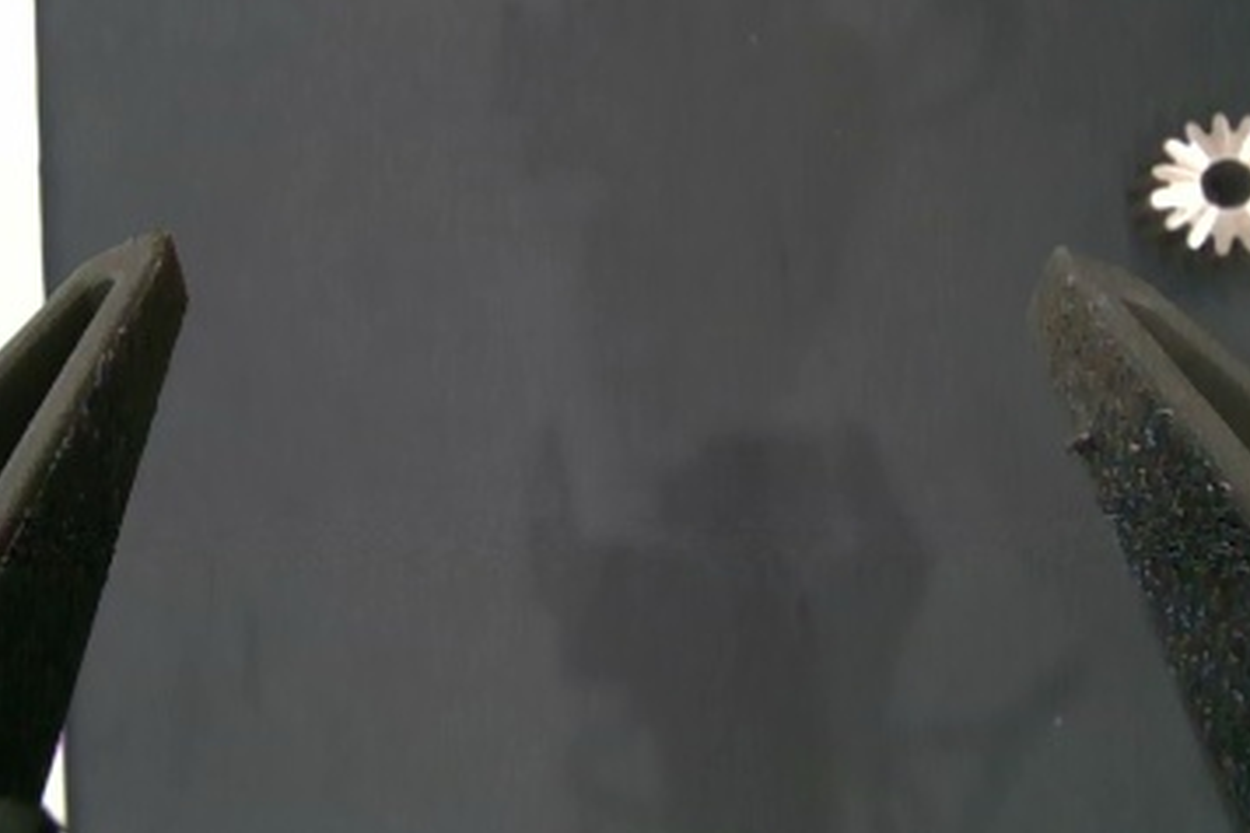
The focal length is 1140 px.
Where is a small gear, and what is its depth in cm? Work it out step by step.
Pixel: (1227, 176)
Opposite edges: (1219, 254), (1235, 129)
Size in the image = √((1235 - 1219)² + (254 - 129)²) = 126 px
Physical size ≈ 3.9 cm
Distance = focal length · physical size / size in the image = 1140 · 3.9 / 126 = 35.3 cm
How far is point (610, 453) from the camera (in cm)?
40.1
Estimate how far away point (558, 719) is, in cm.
39.7
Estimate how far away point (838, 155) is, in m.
0.39
